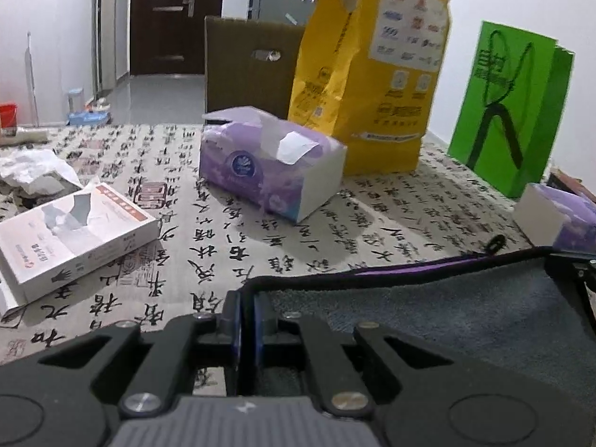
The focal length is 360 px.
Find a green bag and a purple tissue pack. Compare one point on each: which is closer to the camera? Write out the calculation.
Green bag: at (513, 102), depth ≈ 41.8 cm
Purple tissue pack: at (279, 165), depth ≈ 31.5 cm
Comparison: 31.5 < 41.8
Closer to the camera: purple tissue pack
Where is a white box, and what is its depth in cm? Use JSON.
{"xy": [58, 241], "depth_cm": 25.1}
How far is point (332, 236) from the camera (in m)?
0.328
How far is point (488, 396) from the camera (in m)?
0.051
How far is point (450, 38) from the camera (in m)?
1.067
